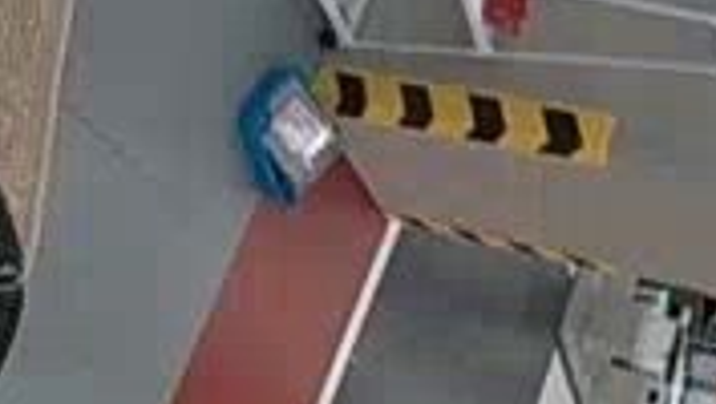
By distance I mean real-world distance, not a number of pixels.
Measured point to point, the point at [260, 147] and the point at [232, 111] are 11cm apart.
Measured point to point, the point at [228, 191] and the point at [147, 163] are 33cm apart.
Measured point to point, the point at [378, 296] and the point at [374, 345] are 21cm apart.
From the viewpoint of this photo, the point at [147, 163] is 187cm away.
The camera is separated from the point at [228, 191] by 217cm.
The depth of the point at [248, 309] is 239cm.
Between the point at [232, 111] and the point at [378, 296], the one lying at greater depth is the point at [378, 296].
